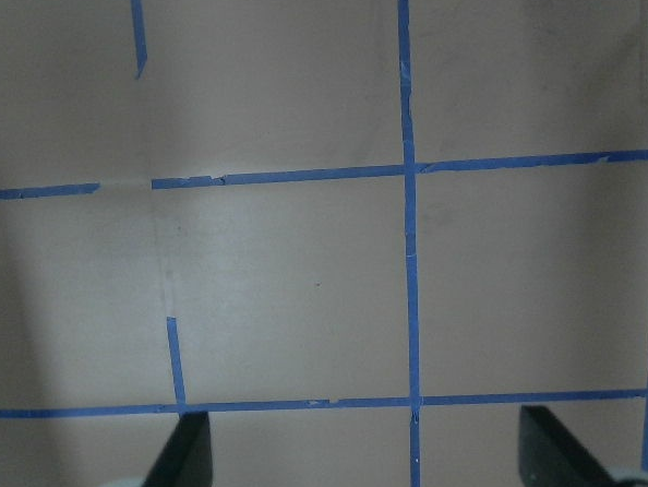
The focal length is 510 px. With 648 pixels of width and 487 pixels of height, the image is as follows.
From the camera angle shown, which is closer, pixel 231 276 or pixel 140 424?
pixel 231 276

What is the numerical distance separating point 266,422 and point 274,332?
101 millimetres

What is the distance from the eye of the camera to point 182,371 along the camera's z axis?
536 millimetres

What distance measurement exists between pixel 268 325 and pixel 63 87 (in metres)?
0.305

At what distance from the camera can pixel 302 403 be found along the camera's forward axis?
0.536 m

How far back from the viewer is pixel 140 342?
532 mm

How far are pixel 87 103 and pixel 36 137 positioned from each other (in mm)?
63

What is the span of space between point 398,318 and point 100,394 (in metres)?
0.329

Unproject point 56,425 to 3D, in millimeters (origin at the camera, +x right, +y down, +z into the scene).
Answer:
(-294, 200, 558)

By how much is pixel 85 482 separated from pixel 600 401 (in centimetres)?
56.3

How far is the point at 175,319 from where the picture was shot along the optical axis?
0.525 meters

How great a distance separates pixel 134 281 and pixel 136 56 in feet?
0.720

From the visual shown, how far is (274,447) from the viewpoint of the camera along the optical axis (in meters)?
0.548

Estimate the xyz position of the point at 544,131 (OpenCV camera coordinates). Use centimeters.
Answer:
(20.4, -10.3, 46.7)

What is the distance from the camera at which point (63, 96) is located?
1.590 feet

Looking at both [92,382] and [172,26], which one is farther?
[92,382]

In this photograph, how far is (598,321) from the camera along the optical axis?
1.646 ft

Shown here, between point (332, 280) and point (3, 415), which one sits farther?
point (3, 415)

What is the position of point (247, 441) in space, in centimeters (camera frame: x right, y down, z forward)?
(-8.3, 21.3, 54.9)

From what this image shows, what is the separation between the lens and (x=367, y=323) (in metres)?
0.514

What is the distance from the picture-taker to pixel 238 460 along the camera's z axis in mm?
554
